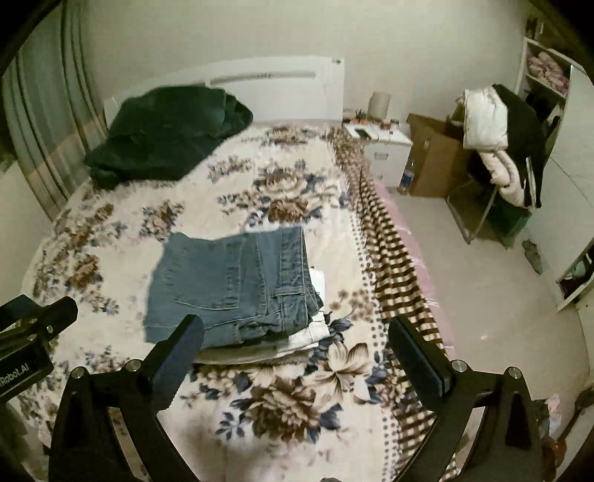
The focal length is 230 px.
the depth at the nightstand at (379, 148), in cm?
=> 146.9 centimeters
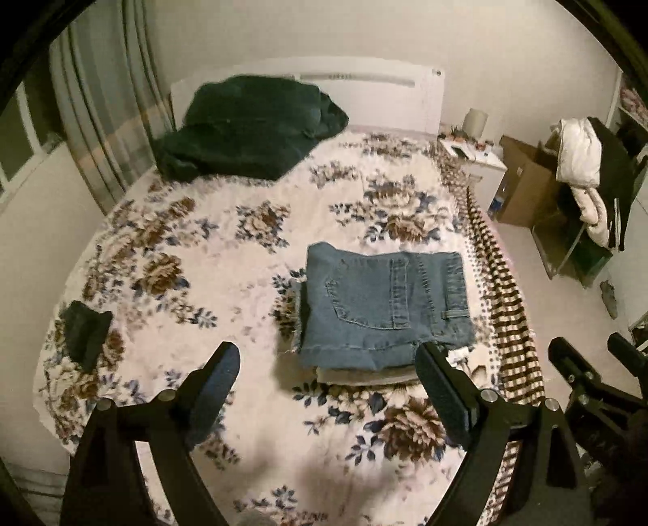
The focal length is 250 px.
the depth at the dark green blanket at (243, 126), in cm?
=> 110.4 centimeters
